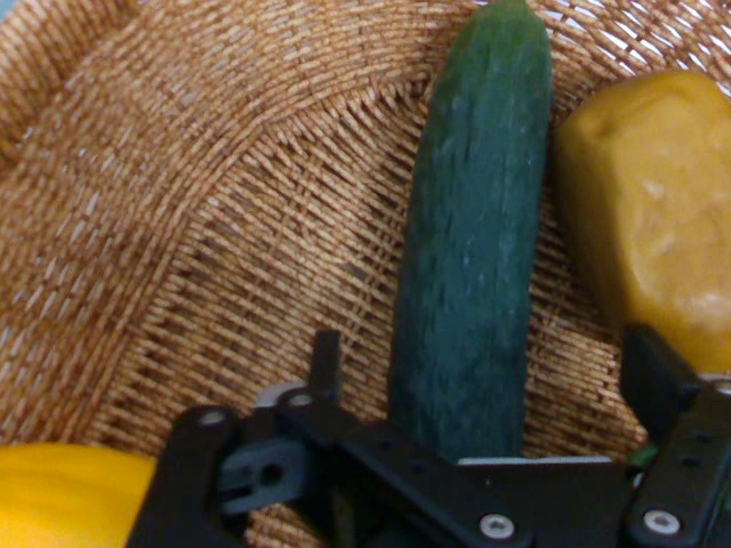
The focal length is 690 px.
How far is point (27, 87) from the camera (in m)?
0.165
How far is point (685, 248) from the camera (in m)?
0.189
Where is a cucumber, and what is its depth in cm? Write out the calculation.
Position in the image: (481, 251)
Endpoints: (407, 223), (537, 234)
Size in pixels = sqrt((537 - 407)^2 + (234 - 223)^2) = 130 px
Real size ≈ 3.8 cm
Distance from the camera = focal length * real size / size in pixels = 690 * 3.8 / 130 = 20.2 cm
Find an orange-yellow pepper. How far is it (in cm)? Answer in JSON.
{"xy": [650, 217], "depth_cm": 19.0}
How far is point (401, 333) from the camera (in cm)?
19.6
